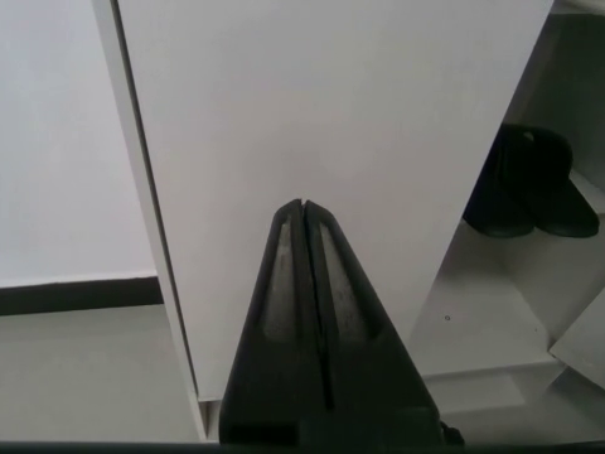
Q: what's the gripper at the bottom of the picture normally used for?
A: it's used for grabbing and holding things.
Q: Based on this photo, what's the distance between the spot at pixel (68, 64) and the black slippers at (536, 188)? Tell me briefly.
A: Just about 0.522 m.
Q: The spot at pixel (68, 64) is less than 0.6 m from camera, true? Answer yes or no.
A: Yes.
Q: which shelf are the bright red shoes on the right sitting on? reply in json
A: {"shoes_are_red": false, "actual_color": "black", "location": "on a shelf inside the open white cabinet, on the right"}
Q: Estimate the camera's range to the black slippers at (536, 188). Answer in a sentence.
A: I'd estimate 0.449 m.
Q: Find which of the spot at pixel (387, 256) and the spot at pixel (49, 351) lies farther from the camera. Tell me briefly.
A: The spot at pixel (49, 351), I'd say.
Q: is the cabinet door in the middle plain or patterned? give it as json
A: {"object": "cabinet door", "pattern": "plain"}
